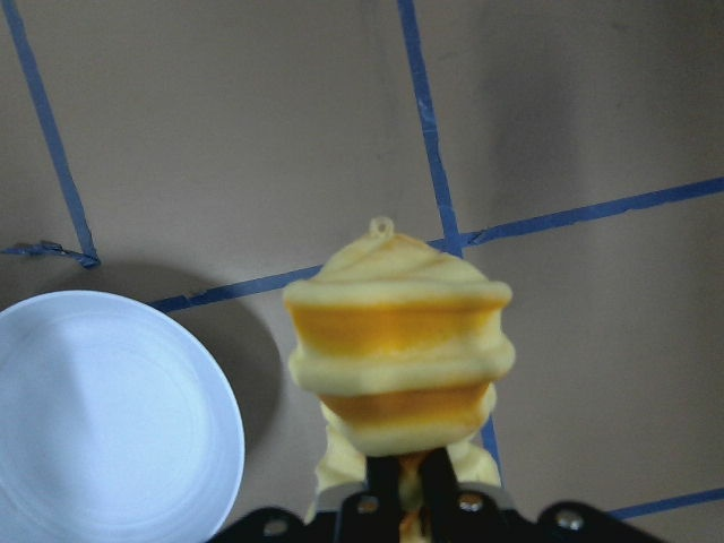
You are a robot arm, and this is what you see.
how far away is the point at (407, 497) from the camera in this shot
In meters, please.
0.140 m.

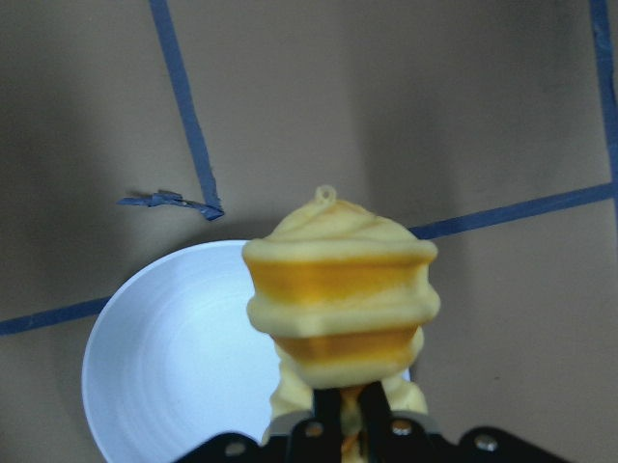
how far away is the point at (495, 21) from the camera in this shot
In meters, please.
0.255 m.

